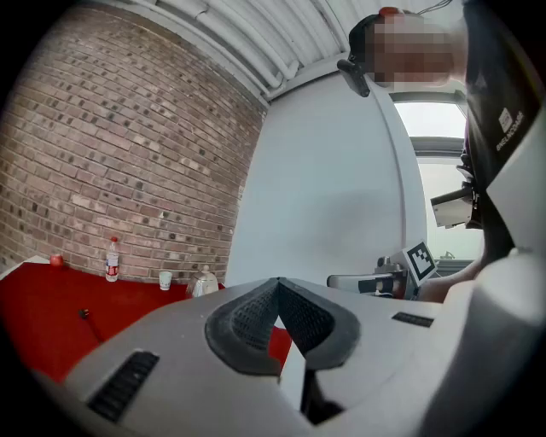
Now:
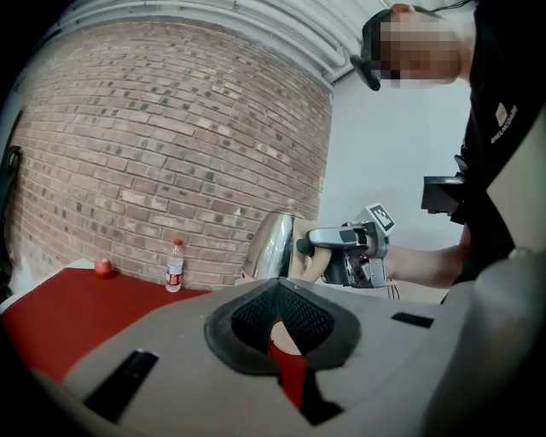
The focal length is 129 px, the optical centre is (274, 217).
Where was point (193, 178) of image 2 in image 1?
[126, 187]
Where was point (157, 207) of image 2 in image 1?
[99, 210]
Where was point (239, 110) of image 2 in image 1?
[169, 128]
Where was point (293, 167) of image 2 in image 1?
[213, 178]
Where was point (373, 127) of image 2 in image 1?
[286, 146]
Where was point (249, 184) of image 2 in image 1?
[171, 192]
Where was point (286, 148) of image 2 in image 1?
[207, 161]
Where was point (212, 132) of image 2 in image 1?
[144, 148]
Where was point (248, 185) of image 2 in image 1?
[171, 193]
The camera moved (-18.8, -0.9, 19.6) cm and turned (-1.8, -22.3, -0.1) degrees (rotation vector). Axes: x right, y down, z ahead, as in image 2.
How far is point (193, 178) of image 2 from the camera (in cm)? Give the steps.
Same point in image 1: (126, 187)
Lens distortion: too large to triangulate
Depth ≈ 47.9 cm
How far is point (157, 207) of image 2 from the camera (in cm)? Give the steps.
Same point in image 1: (99, 210)
Lens distortion: too large to triangulate
Depth ≈ 41.4 cm
